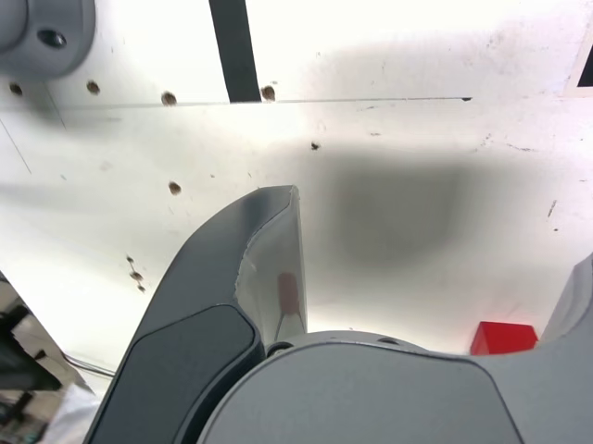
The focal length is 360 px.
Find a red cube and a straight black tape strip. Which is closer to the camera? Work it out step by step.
Red cube: at (505, 337), depth ≈ 28.0 cm
Straight black tape strip: at (235, 51), depth ≈ 20.2 cm
Comparison: 20.2 < 28.0
Closer to the camera: straight black tape strip
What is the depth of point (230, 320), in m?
0.072
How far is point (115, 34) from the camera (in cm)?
20.8
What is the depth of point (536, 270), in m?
0.255
